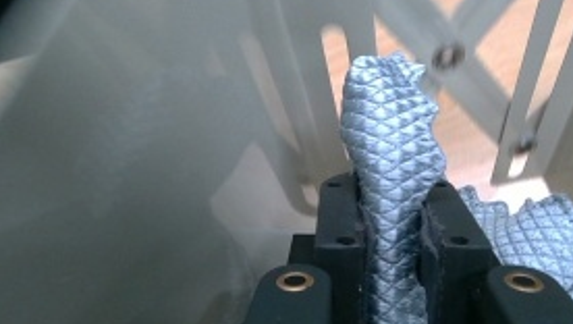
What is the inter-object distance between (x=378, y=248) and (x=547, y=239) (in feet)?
0.12

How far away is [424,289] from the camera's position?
0.275 feet

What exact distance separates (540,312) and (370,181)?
0.143 ft

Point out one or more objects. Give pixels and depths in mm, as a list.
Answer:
- grey quilted cloth [397,131]: 96 mm

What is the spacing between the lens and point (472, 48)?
12.6cm

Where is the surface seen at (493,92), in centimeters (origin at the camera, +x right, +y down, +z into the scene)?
(6.7, -2.3, 14.2)

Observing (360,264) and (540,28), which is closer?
(360,264)

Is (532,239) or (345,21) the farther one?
(345,21)

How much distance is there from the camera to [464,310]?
0.07 m

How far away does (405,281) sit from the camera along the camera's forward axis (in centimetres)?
8.8

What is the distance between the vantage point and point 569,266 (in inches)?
3.47

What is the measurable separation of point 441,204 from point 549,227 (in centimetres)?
2.7

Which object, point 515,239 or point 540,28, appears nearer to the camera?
point 515,239

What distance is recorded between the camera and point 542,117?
15.3cm

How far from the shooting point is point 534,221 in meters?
0.10

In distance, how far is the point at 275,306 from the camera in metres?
0.07

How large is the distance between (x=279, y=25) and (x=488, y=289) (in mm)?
81

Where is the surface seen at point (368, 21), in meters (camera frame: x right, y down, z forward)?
(0.021, -0.035, 0.114)
